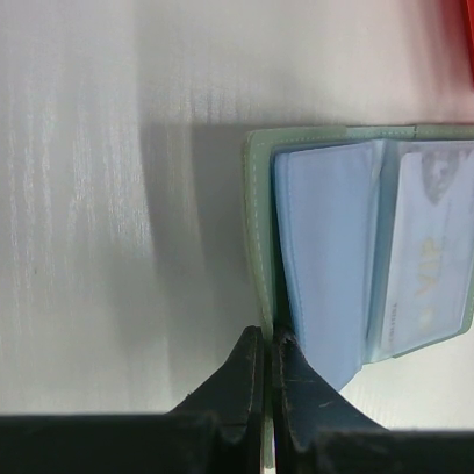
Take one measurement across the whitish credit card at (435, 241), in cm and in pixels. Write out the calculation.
Physical span: about 8.8 cm
Opposite edges: (423, 344), (448, 143)
Apparent span = sqrt((448 - 423)^2 + (344 - 143)^2) = 203 px
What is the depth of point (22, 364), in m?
0.133
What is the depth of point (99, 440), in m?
0.033
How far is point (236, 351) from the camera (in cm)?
11.8
